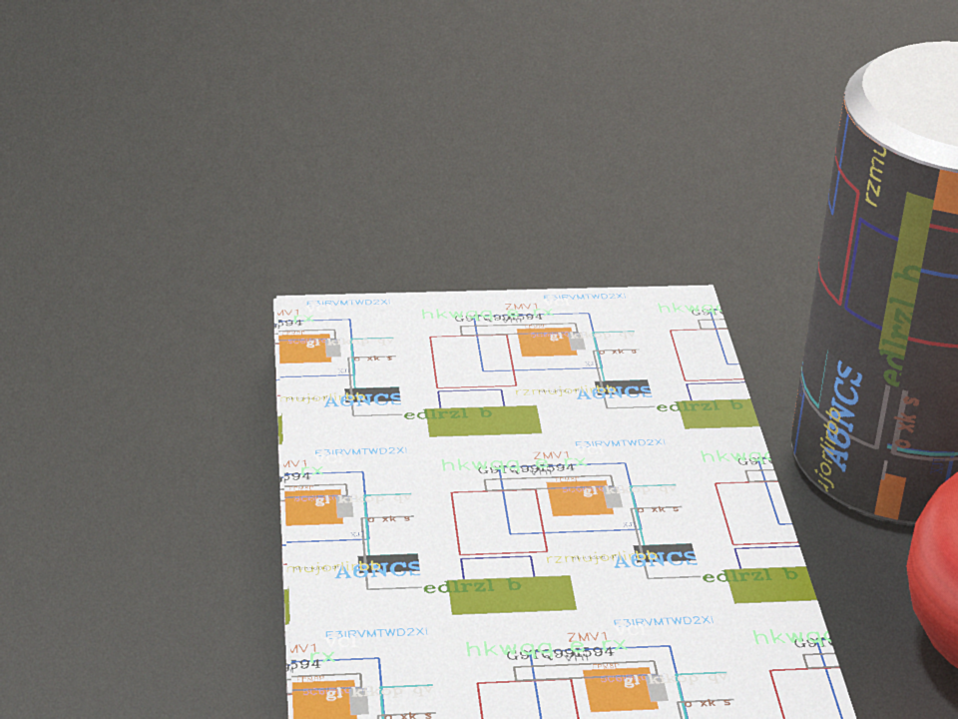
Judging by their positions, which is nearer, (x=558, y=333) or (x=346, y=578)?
(x=346, y=578)

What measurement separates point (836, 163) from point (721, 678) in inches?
5.56

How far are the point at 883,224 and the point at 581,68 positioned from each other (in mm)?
282

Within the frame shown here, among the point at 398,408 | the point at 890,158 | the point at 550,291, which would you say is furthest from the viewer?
the point at 550,291

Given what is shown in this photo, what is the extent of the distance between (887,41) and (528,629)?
391 mm

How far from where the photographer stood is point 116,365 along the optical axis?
0.647m

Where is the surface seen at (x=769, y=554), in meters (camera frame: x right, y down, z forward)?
(0.076, 0.051, 0.558)

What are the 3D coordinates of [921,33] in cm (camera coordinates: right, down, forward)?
(17.6, -12.9, 84.5)

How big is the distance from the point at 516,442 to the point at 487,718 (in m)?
0.106

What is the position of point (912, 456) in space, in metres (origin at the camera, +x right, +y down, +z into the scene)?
(0.118, 0.027, 0.581)

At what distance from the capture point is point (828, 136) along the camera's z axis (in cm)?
77.6

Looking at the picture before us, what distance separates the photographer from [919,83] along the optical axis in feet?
1.820

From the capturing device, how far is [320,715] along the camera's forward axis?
0.505 meters

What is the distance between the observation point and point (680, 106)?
0.790m

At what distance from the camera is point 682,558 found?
21.87 inches

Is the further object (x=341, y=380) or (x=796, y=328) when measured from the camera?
(x=796, y=328)

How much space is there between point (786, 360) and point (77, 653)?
24.2 cm

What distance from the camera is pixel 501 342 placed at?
0.631 meters

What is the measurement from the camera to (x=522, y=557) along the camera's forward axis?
55.3 cm

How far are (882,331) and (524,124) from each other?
24.3 centimetres

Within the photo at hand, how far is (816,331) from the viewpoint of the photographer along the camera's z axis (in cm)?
58.8

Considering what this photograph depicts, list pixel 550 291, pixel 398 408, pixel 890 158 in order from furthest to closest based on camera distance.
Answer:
pixel 550 291 > pixel 398 408 > pixel 890 158
